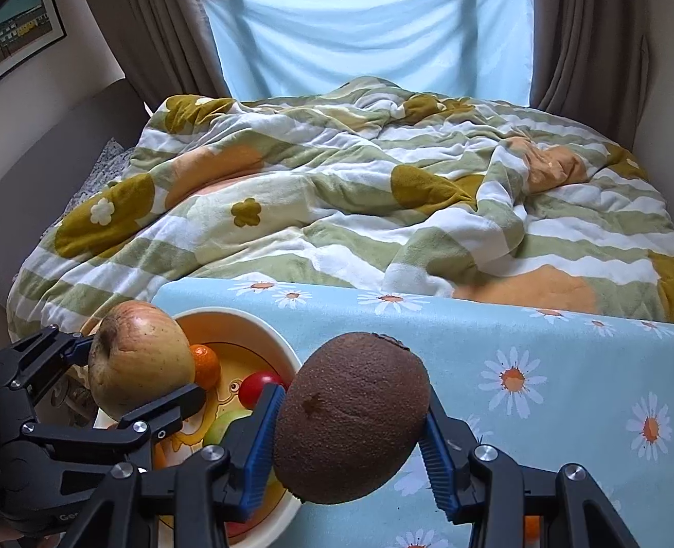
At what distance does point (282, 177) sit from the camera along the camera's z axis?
0.653m

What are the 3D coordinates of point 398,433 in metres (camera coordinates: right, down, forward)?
(0.019, 0.048, 0.085)

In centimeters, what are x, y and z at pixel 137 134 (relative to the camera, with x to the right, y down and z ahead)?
(-92.3, -68.1, 115.5)

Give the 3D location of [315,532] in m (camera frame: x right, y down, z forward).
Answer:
(-0.016, 0.167, 0.155)

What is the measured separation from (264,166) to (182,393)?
2.333 feet

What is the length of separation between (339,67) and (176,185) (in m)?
0.896

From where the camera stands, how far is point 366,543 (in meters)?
0.146

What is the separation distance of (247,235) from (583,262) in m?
0.647

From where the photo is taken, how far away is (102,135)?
98.0 centimetres

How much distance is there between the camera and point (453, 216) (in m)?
0.451

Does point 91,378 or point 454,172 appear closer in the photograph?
point 91,378

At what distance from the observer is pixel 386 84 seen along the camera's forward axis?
1.004 meters

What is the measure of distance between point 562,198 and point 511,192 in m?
0.179

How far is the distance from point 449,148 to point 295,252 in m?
0.489

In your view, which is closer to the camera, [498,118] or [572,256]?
[572,256]

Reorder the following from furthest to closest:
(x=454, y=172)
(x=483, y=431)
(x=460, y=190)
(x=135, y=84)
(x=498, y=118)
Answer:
(x=135, y=84) → (x=498, y=118) → (x=454, y=172) → (x=460, y=190) → (x=483, y=431)

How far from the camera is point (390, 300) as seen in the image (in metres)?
0.275

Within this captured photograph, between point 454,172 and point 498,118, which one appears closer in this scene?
point 454,172

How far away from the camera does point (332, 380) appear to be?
0.094 meters

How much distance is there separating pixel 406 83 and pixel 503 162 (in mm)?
821

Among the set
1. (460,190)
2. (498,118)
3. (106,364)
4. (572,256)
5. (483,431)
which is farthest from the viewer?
(498,118)

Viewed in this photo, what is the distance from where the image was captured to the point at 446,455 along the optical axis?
2.78 inches

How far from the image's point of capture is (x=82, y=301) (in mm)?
582
